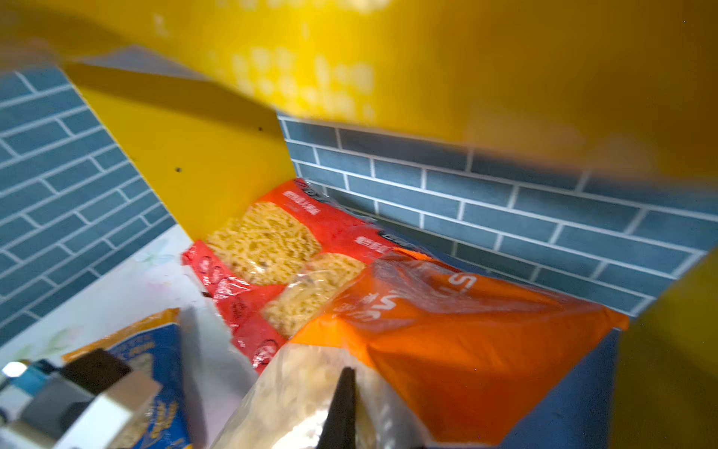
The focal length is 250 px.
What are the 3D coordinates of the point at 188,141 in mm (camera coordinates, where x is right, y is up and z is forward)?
(-231, 113, 329)

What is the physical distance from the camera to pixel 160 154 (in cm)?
31.1

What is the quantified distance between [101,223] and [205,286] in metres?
0.546

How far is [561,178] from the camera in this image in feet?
1.009

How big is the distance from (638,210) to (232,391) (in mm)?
592

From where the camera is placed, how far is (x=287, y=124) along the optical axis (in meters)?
0.481

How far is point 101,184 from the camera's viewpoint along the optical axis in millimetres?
612

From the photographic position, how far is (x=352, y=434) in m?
0.070

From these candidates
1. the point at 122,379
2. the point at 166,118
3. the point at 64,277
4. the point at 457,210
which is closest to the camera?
the point at 122,379

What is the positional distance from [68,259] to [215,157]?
56.1cm

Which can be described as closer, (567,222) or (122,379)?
(122,379)

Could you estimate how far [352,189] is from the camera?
0.503 meters

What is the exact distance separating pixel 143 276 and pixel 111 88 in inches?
19.20

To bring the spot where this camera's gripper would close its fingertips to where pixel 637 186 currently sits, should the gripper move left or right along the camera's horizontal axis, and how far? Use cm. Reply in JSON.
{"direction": "right", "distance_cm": 29.9}

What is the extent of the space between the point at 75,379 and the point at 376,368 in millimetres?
167

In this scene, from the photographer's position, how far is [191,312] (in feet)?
1.668

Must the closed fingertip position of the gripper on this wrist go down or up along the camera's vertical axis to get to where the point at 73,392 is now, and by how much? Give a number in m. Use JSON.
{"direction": "down", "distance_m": 0.026}

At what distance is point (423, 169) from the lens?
39.4cm

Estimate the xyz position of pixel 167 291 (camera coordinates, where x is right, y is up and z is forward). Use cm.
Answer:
(-43.6, -11.8, 55.6)

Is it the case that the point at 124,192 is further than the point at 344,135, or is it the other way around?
the point at 124,192

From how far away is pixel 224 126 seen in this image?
0.357 metres

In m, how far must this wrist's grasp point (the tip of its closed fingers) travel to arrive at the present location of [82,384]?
0.156

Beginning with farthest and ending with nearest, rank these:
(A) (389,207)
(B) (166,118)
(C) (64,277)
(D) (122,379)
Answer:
(C) (64,277) > (A) (389,207) > (B) (166,118) > (D) (122,379)

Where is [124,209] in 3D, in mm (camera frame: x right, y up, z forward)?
(-631, 60, 661)

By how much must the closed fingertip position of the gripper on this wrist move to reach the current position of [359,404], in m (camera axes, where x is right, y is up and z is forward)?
(-0.001, 0.003, -0.018)

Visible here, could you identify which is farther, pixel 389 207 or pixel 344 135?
pixel 389 207

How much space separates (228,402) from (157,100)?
0.398 m
